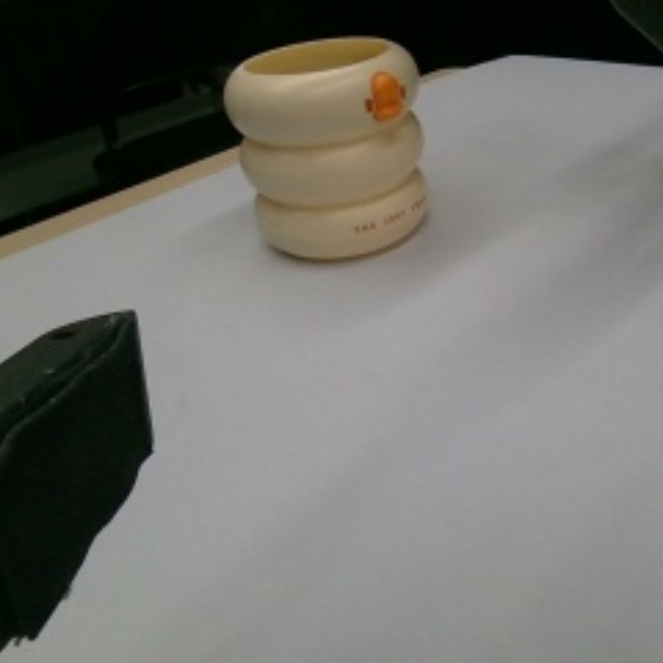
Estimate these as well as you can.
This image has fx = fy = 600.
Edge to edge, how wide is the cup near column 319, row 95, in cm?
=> 9.7cm.
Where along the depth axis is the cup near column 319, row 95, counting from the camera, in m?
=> 0.283m.
